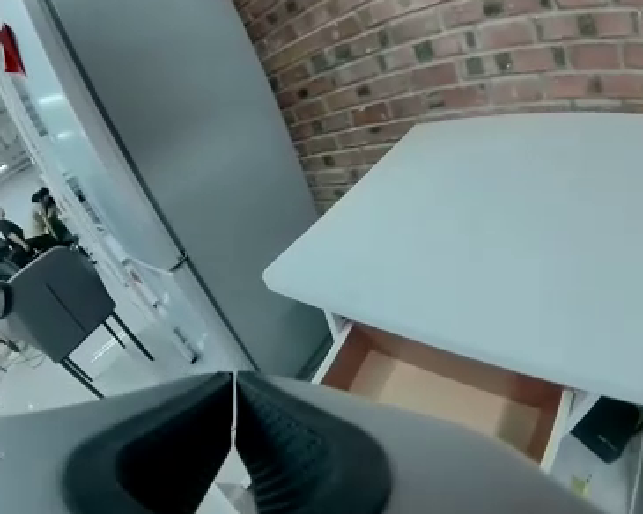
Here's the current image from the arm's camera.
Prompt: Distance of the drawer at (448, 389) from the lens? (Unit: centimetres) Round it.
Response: 39 cm

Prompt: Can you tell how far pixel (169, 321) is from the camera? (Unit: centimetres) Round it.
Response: 105 cm

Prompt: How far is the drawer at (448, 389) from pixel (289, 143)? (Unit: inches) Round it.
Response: 30 in

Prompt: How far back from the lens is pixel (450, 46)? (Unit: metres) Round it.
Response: 0.51 m

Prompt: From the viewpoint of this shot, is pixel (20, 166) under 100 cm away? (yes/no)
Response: no

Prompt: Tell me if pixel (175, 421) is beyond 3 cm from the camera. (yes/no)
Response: yes

